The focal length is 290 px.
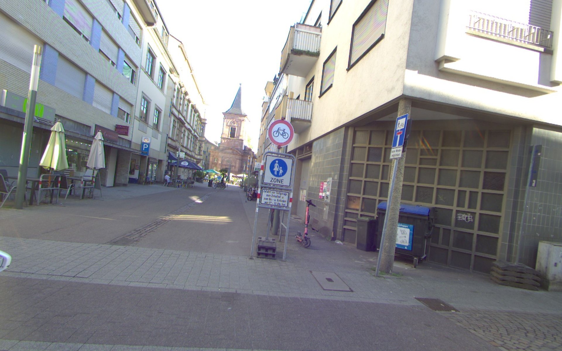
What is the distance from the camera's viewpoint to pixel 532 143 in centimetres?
664

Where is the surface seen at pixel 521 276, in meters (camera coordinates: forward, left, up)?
(6.25, -5.18, -1.94)

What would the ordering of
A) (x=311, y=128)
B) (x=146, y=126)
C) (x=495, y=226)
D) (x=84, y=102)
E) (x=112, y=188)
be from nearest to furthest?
(x=495, y=226) → (x=311, y=128) → (x=84, y=102) → (x=112, y=188) → (x=146, y=126)

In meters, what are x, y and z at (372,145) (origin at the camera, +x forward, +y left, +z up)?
(8.92, -2.77, 1.13)

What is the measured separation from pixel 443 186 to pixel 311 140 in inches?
261

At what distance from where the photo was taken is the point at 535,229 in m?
6.69

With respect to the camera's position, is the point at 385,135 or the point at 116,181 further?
the point at 116,181

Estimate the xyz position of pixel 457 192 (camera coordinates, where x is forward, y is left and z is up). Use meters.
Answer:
(7.44, -4.51, -0.23)

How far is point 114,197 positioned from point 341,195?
11.2 m

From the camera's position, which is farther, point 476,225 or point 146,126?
point 146,126

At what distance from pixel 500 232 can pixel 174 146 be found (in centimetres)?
3648

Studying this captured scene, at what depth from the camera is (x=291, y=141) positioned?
254 inches

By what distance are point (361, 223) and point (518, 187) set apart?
3.75 m

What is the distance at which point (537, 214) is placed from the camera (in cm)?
670

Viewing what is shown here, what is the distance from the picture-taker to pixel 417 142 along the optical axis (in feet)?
26.7

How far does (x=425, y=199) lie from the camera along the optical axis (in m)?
7.94

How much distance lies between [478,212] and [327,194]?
454 cm

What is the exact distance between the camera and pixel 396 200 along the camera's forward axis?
6.07 meters

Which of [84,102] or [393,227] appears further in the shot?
[84,102]

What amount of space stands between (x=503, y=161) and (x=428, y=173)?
1.65 m

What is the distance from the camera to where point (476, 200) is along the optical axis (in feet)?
23.8

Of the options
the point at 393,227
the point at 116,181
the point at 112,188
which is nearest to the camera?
the point at 393,227

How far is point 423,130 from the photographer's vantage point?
8028 mm
